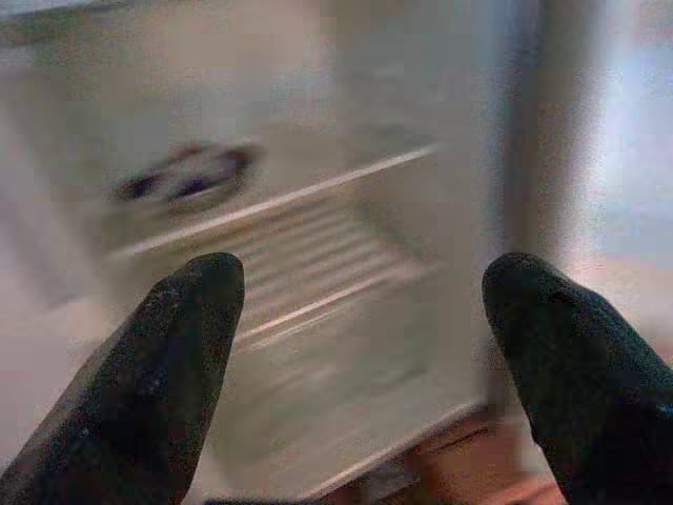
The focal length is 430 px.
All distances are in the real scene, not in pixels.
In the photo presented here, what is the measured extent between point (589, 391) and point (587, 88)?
11.25 inches

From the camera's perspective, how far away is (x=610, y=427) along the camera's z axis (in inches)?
2.42

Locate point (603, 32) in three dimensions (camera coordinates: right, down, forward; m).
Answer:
(0.167, -0.138, 0.262)

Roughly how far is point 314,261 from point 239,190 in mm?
183

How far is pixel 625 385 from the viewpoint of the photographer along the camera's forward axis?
59 mm

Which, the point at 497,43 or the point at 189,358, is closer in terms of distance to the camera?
the point at 189,358

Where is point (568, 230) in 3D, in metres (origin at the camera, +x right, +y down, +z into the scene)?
(0.191, -0.018, 0.349)

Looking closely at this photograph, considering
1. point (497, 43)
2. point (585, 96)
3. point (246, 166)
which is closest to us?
point (585, 96)

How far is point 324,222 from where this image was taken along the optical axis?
27.71 inches

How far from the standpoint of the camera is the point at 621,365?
0.062m

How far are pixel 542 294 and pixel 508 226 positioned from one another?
1.255 feet

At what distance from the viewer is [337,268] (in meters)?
0.607

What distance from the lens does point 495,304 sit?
97 millimetres

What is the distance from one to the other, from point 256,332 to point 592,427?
1.635 feet

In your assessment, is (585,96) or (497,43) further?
(497,43)

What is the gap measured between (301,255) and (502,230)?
0.300 metres

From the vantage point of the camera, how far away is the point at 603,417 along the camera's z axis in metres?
0.062

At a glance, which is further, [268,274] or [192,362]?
[268,274]

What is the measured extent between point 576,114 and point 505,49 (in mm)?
99

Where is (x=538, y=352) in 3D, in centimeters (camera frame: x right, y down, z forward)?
(3.7, 1.9, 7.8)

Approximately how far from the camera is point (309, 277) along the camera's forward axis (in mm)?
600

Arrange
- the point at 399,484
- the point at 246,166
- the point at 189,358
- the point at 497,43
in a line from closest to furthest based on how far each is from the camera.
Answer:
the point at 189,358 → the point at 497,43 → the point at 246,166 → the point at 399,484

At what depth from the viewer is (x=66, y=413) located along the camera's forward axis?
58 millimetres
